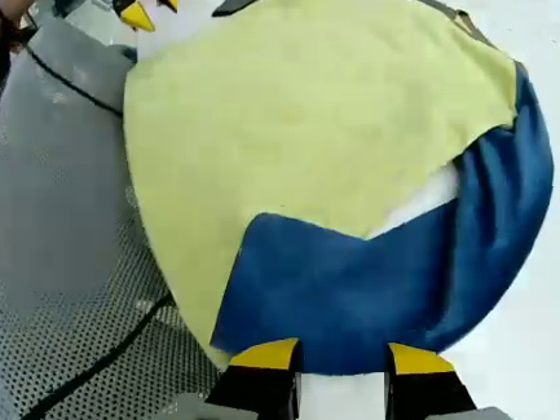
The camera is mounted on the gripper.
> how far away is point column 201, row 357 from the camera in this shot
15.1 cm
> Is the blue cloth at column 426, row 272 out past 33 cm from the camera? Write 1 for yes and 0 for no.
0
> Compare point column 323, row 171 with point column 336, row 250: which one is closer to the camera?
point column 336, row 250
> Work out how far point column 481, row 297 is from the camera's viewpoint.
11.9 cm
> Quick one: depth of point column 442, row 221?
15.2 cm
> Need the farther of point column 243, row 21 and point column 383, row 49 from the camera.
point column 243, row 21
> How distant is point column 481, row 297 from the blue cloth at column 426, row 272?
3.9 cm
